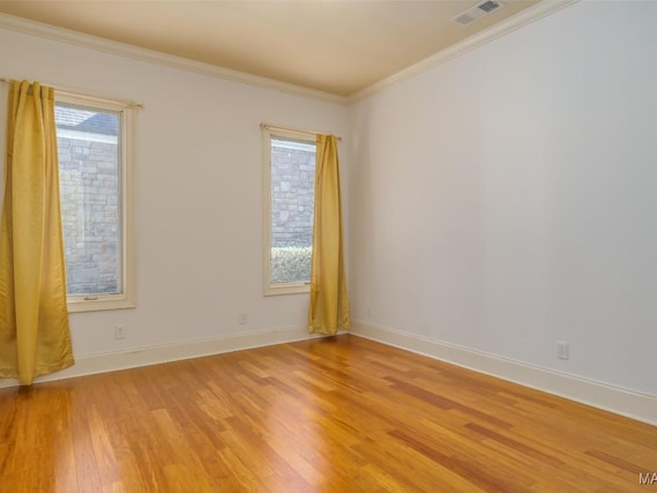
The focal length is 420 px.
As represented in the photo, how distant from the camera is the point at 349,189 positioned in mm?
5337

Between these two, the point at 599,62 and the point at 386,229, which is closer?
the point at 599,62

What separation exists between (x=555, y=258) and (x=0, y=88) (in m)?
4.57

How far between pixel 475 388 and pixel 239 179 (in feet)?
10.2

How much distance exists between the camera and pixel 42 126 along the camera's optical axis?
348cm

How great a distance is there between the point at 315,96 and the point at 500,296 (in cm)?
318

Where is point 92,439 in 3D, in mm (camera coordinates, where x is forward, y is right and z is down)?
(2483, -1370, 1125)

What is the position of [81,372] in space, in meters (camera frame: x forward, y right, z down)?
(3.69, -2.14, 1.09)

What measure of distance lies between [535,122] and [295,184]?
8.93ft

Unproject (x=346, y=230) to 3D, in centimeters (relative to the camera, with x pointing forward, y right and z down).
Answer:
(535, 24, -21)

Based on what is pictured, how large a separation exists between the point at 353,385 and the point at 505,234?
1765 millimetres

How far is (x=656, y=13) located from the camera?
2533 millimetres

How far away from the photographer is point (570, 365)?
297cm

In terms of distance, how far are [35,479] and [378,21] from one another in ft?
12.3

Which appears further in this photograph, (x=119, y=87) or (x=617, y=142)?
(x=119, y=87)

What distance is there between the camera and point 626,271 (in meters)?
2.68

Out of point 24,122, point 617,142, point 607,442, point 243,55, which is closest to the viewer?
point 607,442

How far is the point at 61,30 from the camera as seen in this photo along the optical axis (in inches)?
142

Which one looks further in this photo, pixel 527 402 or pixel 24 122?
pixel 24 122

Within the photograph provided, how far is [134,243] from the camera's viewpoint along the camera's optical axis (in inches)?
156

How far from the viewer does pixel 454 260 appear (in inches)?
154

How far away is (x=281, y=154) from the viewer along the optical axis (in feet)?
16.1

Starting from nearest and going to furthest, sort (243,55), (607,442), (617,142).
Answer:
1. (607,442)
2. (617,142)
3. (243,55)
